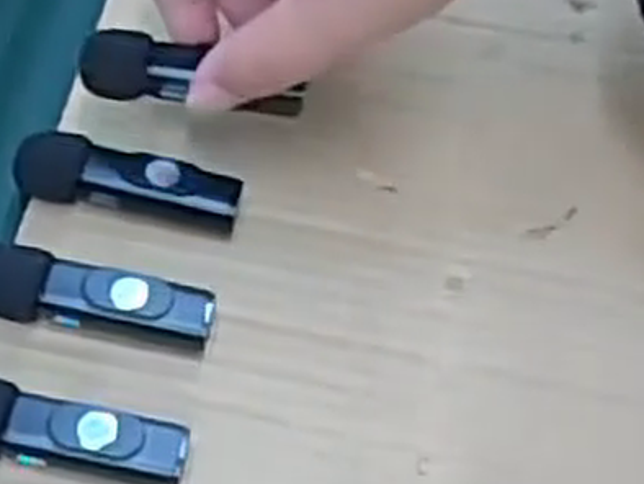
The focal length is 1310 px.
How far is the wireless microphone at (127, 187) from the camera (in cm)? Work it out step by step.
Edges: (14, 158), (240, 200)
Real size across the line of sight ≈ 6.5 cm
Apparent size = sqrt((240 - 14)^2 + (200 - 158)^2) = 230 px
Depth = focal length * real size / apparent size = 1310 * 6.5 / 230 = 37.0 cm
